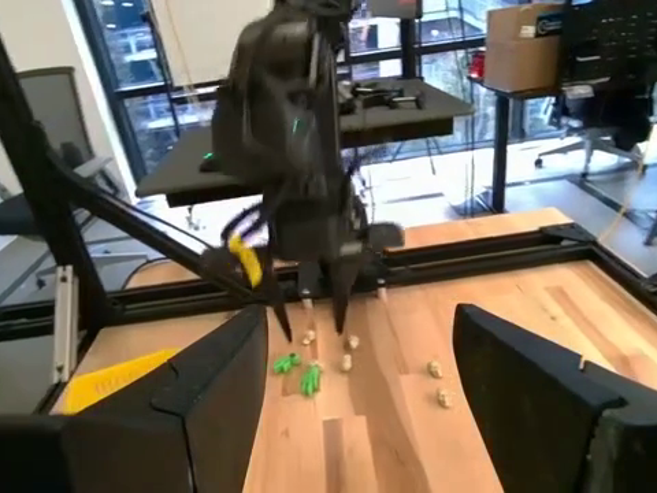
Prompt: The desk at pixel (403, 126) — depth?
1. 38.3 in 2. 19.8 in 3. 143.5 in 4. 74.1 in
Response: 1

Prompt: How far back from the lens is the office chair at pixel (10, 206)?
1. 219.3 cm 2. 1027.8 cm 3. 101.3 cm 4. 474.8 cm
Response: 1

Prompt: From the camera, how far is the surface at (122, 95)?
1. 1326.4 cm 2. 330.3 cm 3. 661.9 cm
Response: 2

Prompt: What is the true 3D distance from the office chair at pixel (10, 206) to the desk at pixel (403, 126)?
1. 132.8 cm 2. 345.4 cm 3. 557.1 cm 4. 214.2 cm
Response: 4

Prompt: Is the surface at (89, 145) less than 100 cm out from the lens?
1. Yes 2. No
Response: 2

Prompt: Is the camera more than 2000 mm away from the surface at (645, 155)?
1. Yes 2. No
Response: 1

